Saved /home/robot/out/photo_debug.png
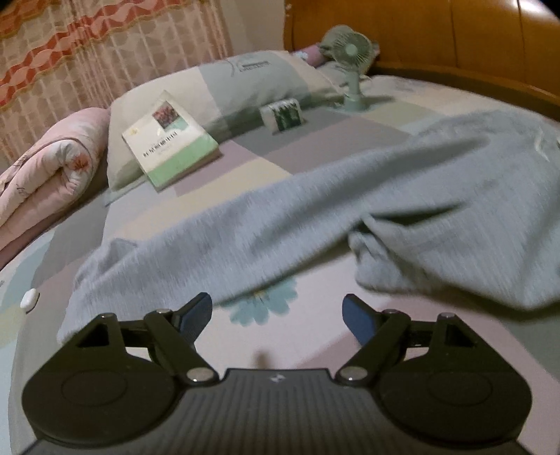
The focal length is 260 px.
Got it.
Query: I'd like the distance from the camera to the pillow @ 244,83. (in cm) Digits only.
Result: 57.9
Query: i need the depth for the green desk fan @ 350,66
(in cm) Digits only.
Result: 50.8
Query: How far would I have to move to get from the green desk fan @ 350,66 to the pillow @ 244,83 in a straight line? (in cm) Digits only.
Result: 26.4
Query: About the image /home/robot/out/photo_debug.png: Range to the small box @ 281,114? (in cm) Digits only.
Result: 51.9
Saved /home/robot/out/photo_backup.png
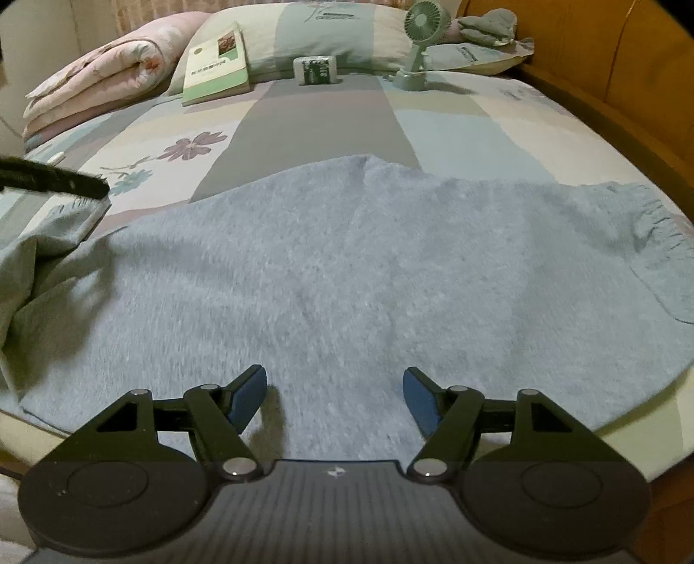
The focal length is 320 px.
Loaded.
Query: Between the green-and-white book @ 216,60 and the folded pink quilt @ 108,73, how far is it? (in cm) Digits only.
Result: 47.5
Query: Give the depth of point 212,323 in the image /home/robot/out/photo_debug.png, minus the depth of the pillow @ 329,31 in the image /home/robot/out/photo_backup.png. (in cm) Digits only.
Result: -34.0
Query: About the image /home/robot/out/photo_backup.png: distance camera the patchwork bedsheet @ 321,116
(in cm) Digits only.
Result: 42.7
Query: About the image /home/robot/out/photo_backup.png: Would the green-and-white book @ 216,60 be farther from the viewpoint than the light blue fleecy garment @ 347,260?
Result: Yes.
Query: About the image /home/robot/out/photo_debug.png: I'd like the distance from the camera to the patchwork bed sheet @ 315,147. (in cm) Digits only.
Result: 44.0
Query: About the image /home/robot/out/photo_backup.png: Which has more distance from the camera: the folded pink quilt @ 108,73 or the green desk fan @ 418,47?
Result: folded pink quilt
